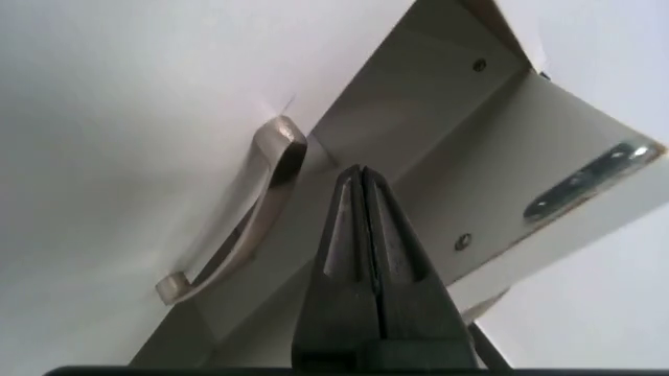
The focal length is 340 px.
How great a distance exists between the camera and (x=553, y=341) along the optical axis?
1213 millimetres

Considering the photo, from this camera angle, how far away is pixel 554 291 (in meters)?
1.15

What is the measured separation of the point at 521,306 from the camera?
125.2cm

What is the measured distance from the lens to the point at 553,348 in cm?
122.8

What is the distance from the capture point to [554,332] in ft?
3.93

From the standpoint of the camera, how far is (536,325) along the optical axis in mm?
1232
